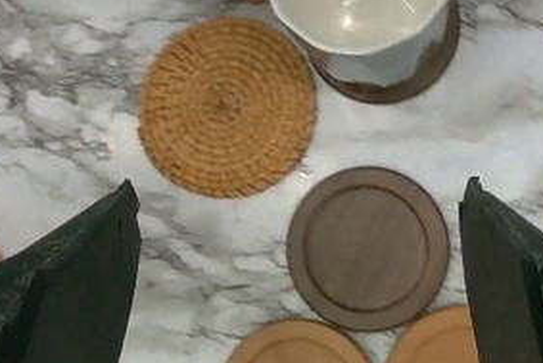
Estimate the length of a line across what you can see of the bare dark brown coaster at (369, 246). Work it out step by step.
Real span ~ 8.8 cm
Edge pixels: (368, 168), (368, 331)
Span in pixels = 331 - 168 = 163 px
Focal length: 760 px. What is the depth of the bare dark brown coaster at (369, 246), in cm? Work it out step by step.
Depth = focal length * real span / span in pixels = 760 * 8.8 / 163 = 41.0 cm
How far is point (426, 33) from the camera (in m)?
0.330
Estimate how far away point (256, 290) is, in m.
0.427
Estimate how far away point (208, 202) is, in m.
0.439
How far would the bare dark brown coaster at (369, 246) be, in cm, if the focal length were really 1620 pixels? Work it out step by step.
Depth = focal length * real span / span in pixels = 1620 * 8.8 / 163 = 87.5 cm
